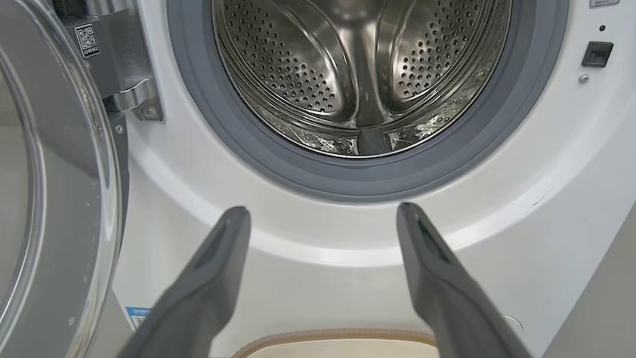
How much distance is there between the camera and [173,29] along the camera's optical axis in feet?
0.936

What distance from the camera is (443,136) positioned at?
1.188ft

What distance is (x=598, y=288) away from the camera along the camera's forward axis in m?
0.640

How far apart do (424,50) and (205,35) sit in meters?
0.394

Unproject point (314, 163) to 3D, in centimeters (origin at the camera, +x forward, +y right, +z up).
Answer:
(37.4, -0.4, 1.5)

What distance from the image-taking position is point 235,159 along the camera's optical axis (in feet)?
1.184

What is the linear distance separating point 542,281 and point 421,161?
0.214m

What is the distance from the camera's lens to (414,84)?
607 millimetres

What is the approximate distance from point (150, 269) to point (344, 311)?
0.228m

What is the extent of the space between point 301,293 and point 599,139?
13.57 inches

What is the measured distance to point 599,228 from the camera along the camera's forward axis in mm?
376

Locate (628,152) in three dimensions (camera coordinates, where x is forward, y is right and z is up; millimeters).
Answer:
(323, 284, 23)

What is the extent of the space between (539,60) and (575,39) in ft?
0.102

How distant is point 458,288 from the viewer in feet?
0.251

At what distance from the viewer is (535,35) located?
0.283 m

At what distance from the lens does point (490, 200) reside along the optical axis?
378 mm

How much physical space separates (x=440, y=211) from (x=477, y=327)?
0.337 metres

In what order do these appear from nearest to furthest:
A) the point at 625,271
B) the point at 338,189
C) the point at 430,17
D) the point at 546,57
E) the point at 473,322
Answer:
the point at 473,322 → the point at 546,57 → the point at 338,189 → the point at 430,17 → the point at 625,271

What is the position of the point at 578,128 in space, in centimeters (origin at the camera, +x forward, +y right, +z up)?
(32.8, 24.0, 4.5)

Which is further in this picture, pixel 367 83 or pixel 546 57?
pixel 367 83

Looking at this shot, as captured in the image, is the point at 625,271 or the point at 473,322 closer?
the point at 473,322

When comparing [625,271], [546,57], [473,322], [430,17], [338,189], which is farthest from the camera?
[625,271]

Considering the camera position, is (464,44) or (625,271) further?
(625,271)
